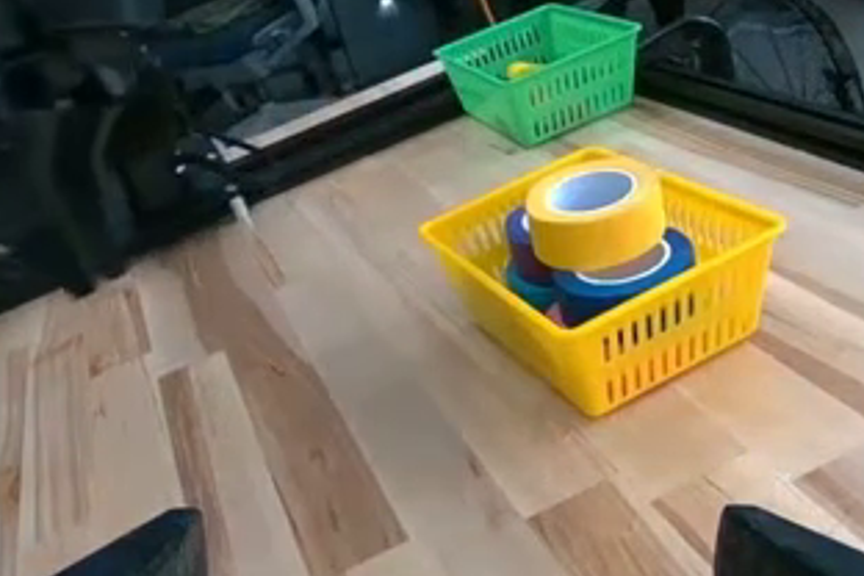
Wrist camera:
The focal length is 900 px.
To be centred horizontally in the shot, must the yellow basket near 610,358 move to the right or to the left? left
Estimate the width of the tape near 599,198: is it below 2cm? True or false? false
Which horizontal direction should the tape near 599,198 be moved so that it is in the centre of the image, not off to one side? left
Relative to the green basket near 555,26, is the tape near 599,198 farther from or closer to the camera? closer
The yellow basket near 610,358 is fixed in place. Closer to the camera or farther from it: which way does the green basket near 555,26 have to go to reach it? closer
